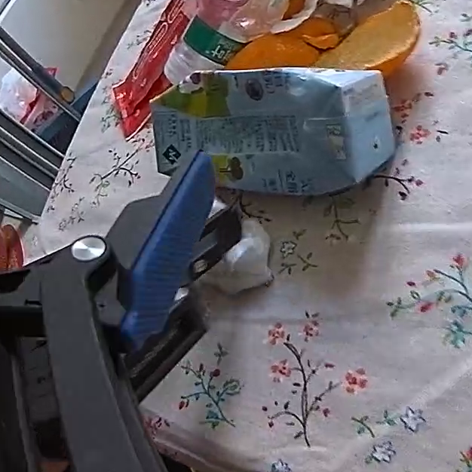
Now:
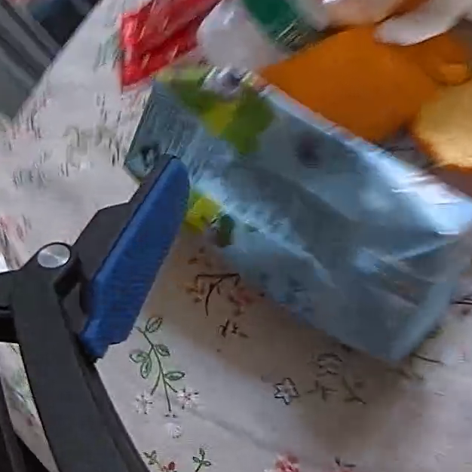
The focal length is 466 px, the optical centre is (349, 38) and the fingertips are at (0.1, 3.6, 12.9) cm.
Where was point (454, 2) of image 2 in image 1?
out of view
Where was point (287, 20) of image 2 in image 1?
[217, 45]
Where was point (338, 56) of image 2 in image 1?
[250, 54]
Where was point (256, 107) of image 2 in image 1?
[216, 84]
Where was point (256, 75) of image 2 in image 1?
[208, 70]
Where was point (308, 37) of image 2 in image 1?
[232, 50]
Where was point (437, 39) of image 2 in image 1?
[309, 22]
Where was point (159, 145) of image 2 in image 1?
[173, 145]
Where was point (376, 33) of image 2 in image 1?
[270, 32]
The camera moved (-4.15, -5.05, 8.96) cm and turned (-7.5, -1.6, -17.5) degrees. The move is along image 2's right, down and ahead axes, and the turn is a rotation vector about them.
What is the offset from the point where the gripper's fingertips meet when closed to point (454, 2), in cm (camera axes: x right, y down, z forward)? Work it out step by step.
In image 1: out of view, so can't triangulate
Depth ≈ 19.5 cm
Right of the camera = (x - centre x) · depth / focal length = (454 - 349) · 19.5 / 466 = 4.4 cm
Down from the camera = (y - centre y) · depth / focal length = (2 - 38) · 19.5 / 466 = -1.5 cm
Offset = (right, down, depth) - fingertips = (4.4, -1.5, 19.5) - (0.1, 3.6, 12.9) = (4.3, -5.1, 6.6) cm
Is that point where the fingertips would close? no
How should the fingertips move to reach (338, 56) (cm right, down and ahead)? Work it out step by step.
In image 1: (250, 54)
Lens distortion: small
With the camera's turn undone = (250, 54) rotated by (7.5, 1.6, 17.5) degrees = (272, -35)
Shift in y = -35 - 56 = -91 px
Pixels from centre = -35 - 38 = -73 px
Depth = (focal length · move down - pixels from centre · move ahead) / shift = (466 · (-5.05) - (-73) · 8.96) / (-91) = (-2353.3 - (-654.08)) / (-91) = -1699.22 / (-91) = 18.7 cm
Right of the camera = (x - centre x) · depth / focal length = (338 - 349) · 18.7 / 466 = -0.4 cm
Down from the camera = (y - centre y) · depth / focal length = (56 - 38) · 18.7 / 466 = 0.7 cm
Offset = (right, down, depth) - fingertips = (-0.4, 0.7, 18.7) - (0.1, 3.6, 12.9) = (-0.5, -2.9, 5.8) cm
Is that point where the fingertips would close? no
